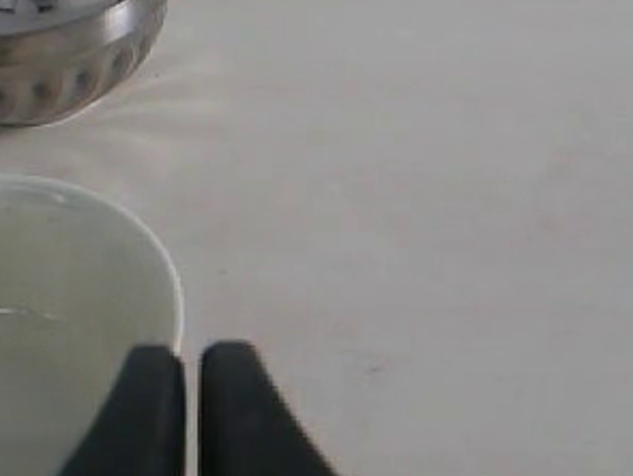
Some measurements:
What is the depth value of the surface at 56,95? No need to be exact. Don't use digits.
forty centimetres

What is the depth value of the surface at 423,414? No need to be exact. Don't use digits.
thirty-four centimetres

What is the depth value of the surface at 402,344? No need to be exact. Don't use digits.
thirty-six centimetres

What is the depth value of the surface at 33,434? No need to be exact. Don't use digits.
thirty-two centimetres

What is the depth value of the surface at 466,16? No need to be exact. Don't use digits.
fifty-three centimetres

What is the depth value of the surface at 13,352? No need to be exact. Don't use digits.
thirty-four centimetres

